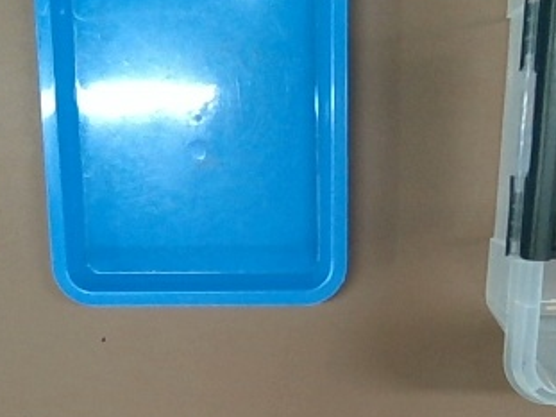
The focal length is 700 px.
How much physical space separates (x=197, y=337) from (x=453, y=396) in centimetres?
24.7

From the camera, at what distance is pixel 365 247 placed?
0.632m

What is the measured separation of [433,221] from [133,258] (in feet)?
0.908

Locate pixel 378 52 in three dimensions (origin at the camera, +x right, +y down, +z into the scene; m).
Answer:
(0.087, -0.134, 0.618)

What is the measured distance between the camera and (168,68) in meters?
0.624

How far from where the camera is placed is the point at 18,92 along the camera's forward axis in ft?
2.059

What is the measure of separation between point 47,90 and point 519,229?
40.2 centimetres

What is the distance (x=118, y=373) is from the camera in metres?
0.647

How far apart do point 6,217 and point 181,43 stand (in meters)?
0.226

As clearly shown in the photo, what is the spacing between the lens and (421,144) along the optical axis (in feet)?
2.045

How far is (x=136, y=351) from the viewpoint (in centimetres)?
64.5

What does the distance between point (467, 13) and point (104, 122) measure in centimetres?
33.1

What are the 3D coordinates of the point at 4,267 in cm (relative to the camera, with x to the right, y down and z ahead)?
(-25.6, 5.6, 64.1)

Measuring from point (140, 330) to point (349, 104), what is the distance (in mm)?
282

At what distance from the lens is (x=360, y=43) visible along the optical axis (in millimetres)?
617

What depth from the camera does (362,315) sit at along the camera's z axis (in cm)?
63.7

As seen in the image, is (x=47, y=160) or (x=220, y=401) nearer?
(x=47, y=160)

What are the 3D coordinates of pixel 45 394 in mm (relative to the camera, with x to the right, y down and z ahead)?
(-224, 179, 651)

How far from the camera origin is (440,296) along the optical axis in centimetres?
63.4

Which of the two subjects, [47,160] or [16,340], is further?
[16,340]
